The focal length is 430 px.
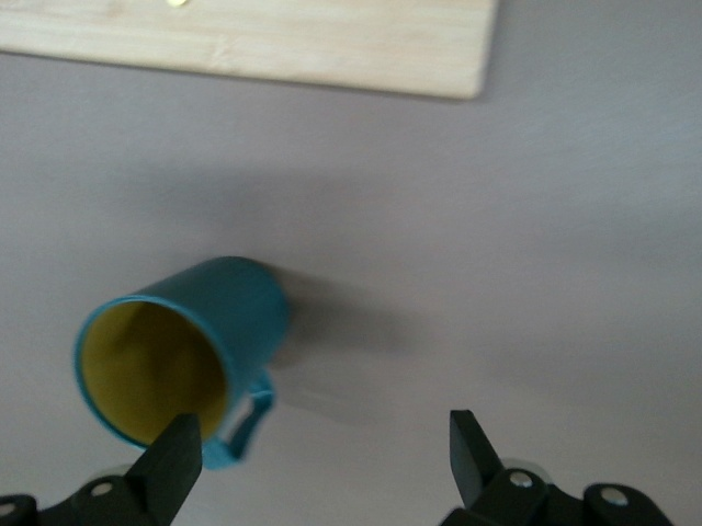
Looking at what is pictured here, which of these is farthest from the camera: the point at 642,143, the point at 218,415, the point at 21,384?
the point at 21,384

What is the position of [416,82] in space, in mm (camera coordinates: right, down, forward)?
(33, -98, 226)

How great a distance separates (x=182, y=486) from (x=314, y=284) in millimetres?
156

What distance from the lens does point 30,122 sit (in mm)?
277

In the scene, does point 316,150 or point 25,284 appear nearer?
point 316,150

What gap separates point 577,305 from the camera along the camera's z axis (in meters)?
0.25

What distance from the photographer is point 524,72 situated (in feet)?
0.75

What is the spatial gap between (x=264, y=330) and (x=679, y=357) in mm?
247

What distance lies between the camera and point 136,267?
0.29 metres

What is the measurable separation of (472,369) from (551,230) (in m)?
0.10

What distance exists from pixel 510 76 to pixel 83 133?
0.27 meters

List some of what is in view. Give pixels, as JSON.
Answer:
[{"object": "cup", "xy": [180, 353]}]

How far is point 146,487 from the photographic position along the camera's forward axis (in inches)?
4.44

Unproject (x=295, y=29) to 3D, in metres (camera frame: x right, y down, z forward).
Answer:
(-0.031, -0.128, 0.228)

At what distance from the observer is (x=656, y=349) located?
0.25 metres

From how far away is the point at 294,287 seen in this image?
0.28m

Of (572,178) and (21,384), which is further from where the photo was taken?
(21,384)

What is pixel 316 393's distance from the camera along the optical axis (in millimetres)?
294
